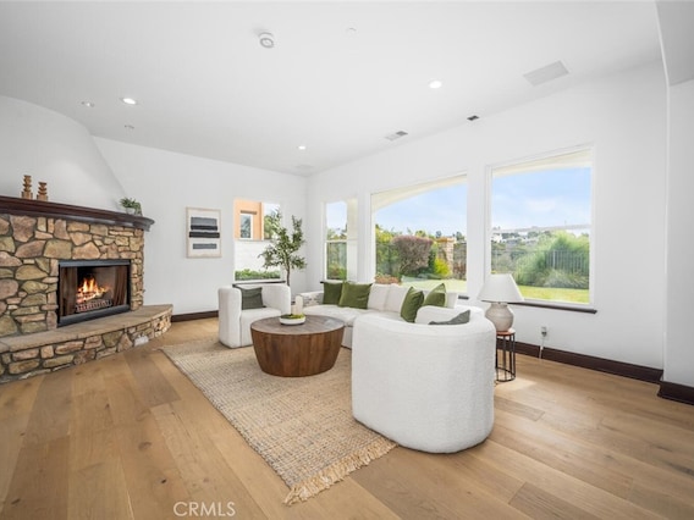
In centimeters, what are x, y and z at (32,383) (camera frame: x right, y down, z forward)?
(-289, 114, 292)

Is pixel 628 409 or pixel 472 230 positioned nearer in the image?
pixel 628 409

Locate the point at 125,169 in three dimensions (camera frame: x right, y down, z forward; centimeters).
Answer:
(-360, -147, 519)

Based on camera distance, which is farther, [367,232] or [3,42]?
[367,232]

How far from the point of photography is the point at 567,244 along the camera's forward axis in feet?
12.4

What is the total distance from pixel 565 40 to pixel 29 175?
5652 mm

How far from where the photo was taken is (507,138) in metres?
4.12

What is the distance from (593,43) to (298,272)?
5954mm

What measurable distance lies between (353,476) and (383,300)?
2898 mm

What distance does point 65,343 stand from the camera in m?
3.30

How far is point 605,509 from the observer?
5.04 feet

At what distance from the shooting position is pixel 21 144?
144 inches

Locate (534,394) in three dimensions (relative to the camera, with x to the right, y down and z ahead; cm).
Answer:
(160, 115, 282)

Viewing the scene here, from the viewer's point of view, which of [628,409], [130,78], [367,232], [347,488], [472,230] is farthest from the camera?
[367,232]

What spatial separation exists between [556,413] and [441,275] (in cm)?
270

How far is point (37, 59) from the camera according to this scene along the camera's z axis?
2.95 meters

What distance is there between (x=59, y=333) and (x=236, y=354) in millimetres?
1831

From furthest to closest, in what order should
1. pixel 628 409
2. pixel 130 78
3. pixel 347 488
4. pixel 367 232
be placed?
pixel 367 232
pixel 130 78
pixel 628 409
pixel 347 488

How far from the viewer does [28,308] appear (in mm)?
3394

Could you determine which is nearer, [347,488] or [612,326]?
[347,488]

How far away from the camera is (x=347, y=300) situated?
15.6ft

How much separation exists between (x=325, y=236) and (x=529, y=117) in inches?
168

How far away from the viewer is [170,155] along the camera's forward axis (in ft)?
18.5
